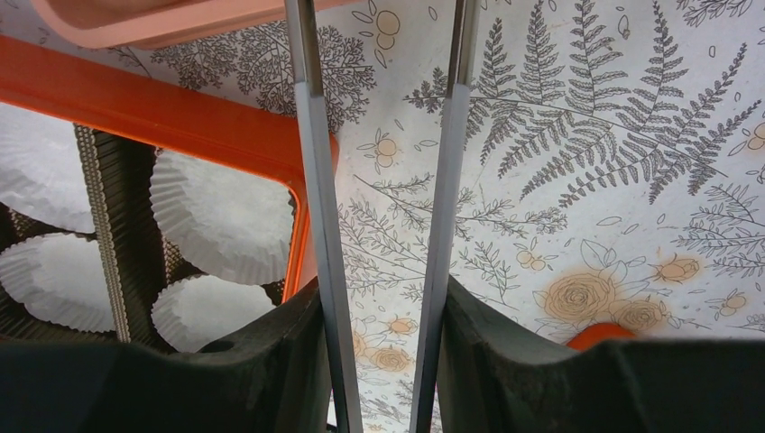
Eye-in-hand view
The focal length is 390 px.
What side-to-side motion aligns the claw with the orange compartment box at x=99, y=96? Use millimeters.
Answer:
left 126
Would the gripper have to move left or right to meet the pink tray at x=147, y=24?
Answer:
left
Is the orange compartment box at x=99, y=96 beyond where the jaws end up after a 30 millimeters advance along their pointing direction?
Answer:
yes
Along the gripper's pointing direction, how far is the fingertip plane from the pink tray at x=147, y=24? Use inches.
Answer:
3.0
